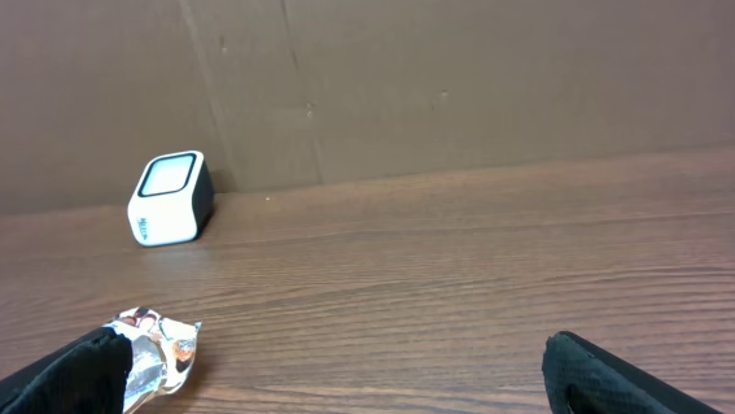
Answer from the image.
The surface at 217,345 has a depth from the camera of 36.6 centimetres.
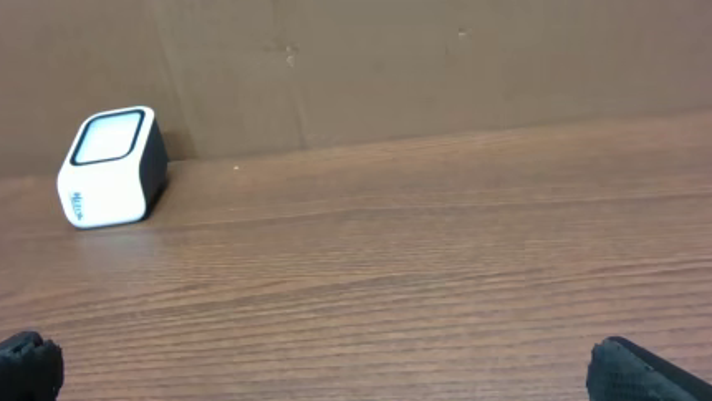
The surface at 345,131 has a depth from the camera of 63.5 centimetres.
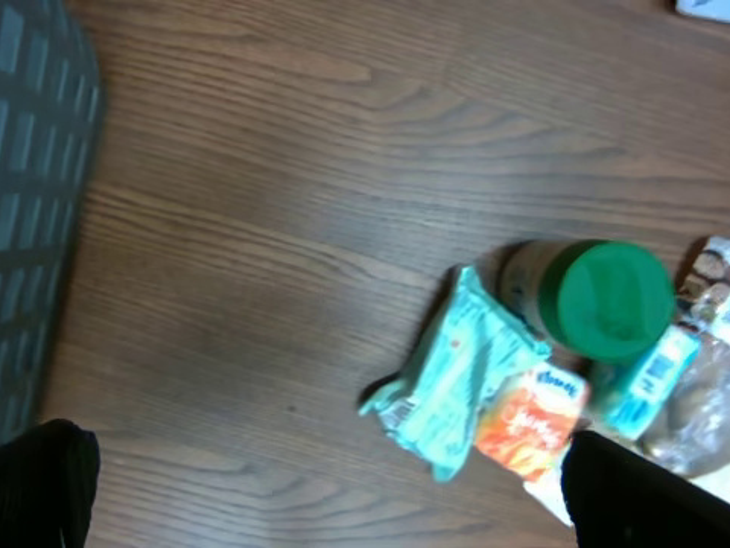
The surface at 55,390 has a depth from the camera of 32.4 centimetres.
